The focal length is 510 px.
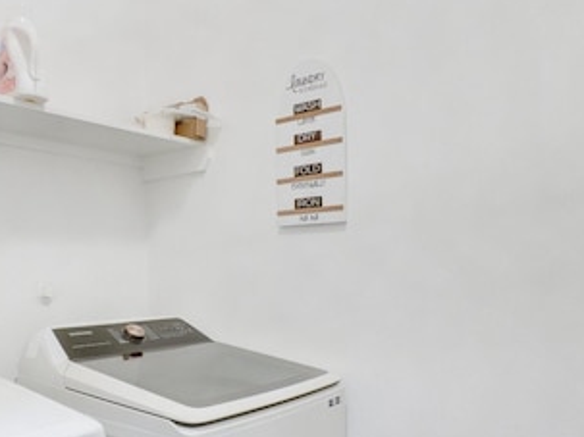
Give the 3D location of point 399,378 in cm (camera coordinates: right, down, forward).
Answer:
(30, 48, 160)

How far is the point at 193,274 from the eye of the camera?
2.03m

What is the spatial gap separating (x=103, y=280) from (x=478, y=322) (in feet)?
4.36

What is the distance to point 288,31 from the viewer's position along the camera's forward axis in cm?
190

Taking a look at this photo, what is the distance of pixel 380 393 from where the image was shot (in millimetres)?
1620

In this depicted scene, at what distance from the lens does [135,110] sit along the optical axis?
2218 mm

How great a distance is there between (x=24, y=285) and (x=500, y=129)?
1.53 meters

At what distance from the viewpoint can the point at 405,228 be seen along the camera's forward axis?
64.7 inches

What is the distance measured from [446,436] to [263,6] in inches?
60.7

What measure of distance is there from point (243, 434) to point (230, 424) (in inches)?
1.9

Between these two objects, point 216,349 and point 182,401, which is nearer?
point 182,401

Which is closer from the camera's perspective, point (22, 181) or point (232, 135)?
point (22, 181)

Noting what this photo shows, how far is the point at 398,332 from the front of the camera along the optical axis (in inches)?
63.8

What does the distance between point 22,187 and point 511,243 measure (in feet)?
4.98

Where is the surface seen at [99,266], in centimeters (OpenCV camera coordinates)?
(-78, 19, 195)

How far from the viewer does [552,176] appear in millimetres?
1478

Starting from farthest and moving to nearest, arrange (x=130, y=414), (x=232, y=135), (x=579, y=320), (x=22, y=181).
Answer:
(x=232, y=135) → (x=22, y=181) → (x=579, y=320) → (x=130, y=414)

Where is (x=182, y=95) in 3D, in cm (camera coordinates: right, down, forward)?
(-47, -50, 213)

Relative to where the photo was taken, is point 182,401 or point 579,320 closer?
point 182,401

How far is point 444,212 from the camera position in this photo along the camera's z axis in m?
1.60

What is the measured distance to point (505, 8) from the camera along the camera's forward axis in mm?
1560

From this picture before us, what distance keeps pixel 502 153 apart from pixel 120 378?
1.17m

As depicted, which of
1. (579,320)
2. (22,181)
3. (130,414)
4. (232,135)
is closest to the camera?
(130,414)
